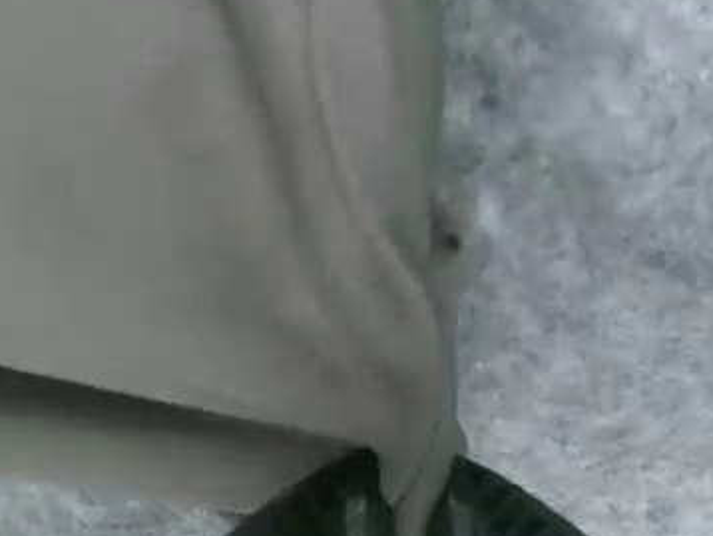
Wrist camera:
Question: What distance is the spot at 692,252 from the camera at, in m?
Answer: That's 0.133 m.

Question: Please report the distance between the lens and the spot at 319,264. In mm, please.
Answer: It's about 132 mm away.

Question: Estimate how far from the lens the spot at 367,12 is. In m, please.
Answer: Approximately 0.119 m.

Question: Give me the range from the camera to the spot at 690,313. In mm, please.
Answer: Maybe 136 mm.

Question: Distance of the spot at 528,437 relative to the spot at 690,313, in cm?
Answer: I get 3.3 cm.

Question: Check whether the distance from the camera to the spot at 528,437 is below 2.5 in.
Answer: nope

